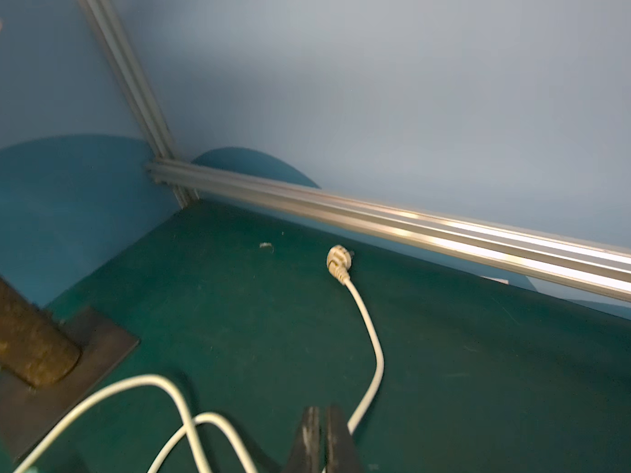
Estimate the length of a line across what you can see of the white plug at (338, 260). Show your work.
Real span ≈ 4.5 cm
Endpoints: (336, 278), (341, 245)
Span in the image = √((341 − 336)² + (278 − 245)²) = 33 px
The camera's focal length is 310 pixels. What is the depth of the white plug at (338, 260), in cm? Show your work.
Distance = focal length × real span / span in the image = 310 × 4.5 / 33 = 42.3 cm
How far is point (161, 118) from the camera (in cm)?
61.1
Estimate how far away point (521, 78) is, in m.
0.267
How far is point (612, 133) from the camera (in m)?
0.252
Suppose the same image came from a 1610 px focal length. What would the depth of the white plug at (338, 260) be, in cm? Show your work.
Distance = focal length × real span / span in the image = 1610 × 4.5 / 33 = 219.5 cm
